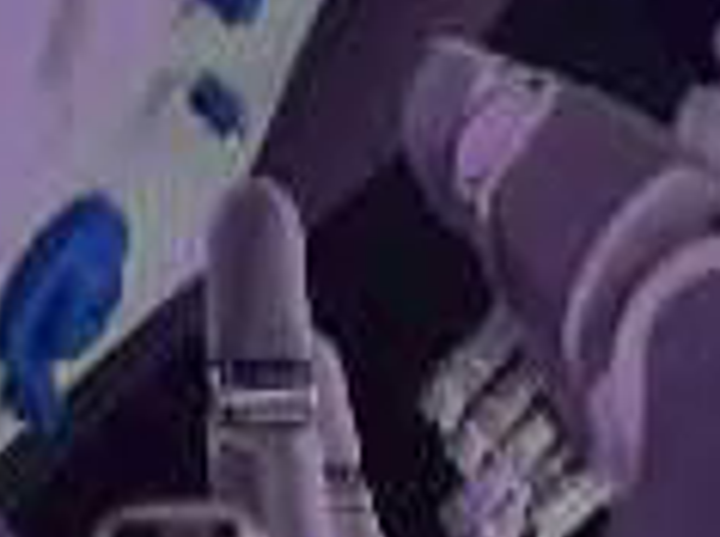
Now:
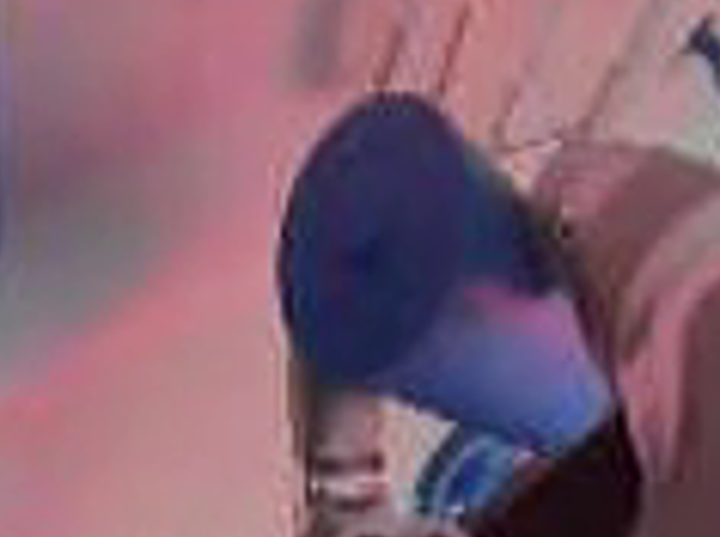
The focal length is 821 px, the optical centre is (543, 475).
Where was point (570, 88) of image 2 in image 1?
out of view
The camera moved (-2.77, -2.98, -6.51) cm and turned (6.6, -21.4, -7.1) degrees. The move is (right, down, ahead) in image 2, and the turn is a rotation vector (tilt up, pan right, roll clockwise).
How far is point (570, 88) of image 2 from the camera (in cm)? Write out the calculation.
Same point in image 1: out of view, so can't triangulate
Estimated depth ≈ 19.0 cm
